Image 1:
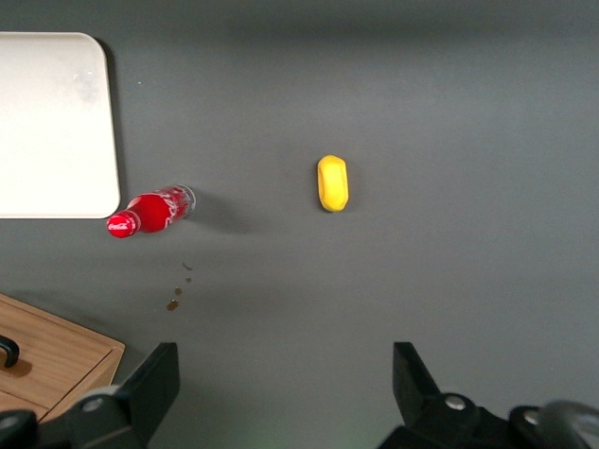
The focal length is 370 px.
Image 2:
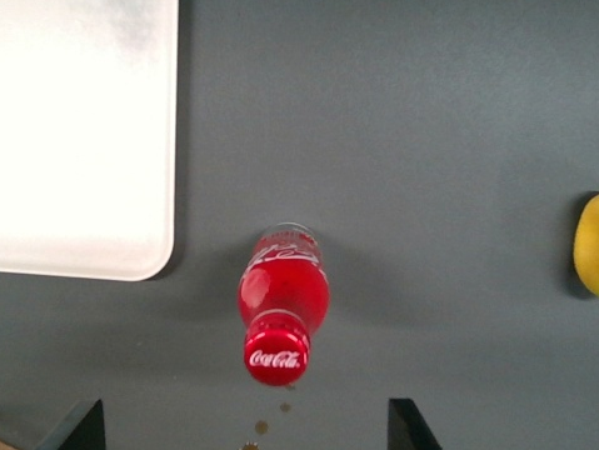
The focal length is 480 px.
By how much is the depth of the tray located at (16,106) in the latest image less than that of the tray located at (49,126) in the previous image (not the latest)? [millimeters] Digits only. 195
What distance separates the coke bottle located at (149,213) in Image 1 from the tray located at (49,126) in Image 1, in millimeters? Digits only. 267
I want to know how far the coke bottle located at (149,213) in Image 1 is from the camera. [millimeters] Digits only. 436
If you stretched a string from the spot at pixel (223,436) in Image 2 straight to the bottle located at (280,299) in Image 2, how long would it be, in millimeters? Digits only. 237
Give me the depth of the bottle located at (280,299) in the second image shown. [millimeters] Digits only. 227
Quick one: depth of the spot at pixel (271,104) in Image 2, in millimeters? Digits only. 361
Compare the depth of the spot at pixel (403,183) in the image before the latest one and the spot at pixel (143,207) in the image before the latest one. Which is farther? spot at pixel (403,183) in the image before the latest one
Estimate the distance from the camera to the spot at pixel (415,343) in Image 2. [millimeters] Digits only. 393
